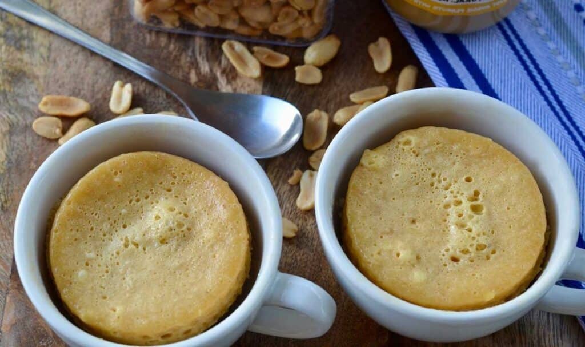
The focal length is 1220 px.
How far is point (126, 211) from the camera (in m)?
0.399
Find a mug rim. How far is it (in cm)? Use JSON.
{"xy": [215, 329], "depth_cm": 37.4}
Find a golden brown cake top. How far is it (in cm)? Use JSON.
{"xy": [444, 219], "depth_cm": 40.3}
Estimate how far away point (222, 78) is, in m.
0.495
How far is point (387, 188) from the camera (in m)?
0.410
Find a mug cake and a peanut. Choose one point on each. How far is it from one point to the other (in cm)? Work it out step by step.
Mug cake: pixel (149, 248), depth ≈ 39.2 cm
Peanut: pixel (63, 106), depth ≈ 47.9 cm
Difference across the image ≈ 6.7 cm
Depth difference = 47.9 − 39.2 = 8.7 cm
Distance = √(difference across the image² + depth difference²) = √(6.7² + 8.7²) = 11.0 cm
